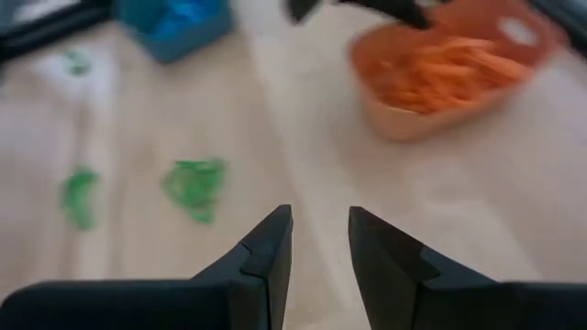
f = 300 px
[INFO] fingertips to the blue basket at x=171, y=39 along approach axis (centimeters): 33.1
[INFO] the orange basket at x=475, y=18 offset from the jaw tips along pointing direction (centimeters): 22.4
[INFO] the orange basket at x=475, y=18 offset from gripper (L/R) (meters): 0.165 right
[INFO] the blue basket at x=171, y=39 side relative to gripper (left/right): left
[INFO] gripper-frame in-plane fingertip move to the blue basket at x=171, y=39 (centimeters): 17.5 left, 7.4 up
